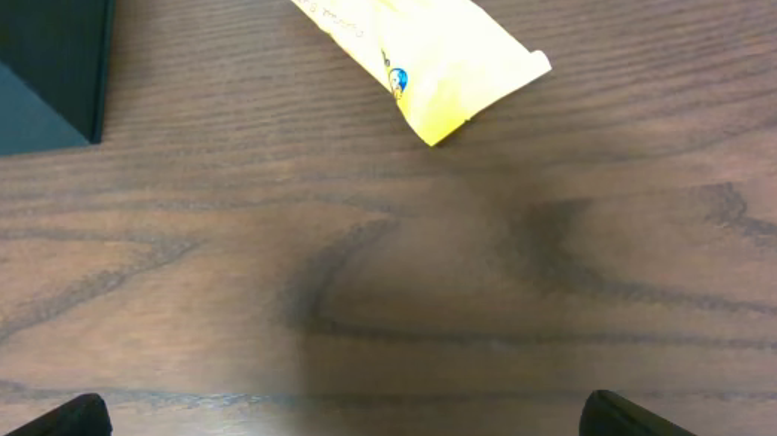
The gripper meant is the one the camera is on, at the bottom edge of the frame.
Operator: Where does the small yellow packet @ (439,54) sit, left or right, with respect to the gripper?
Robot: right
Operator: Would the jaws have to travel up or down in the wrist-cam image to be aimed directly at the small yellow packet @ (439,54)?
Robot: up
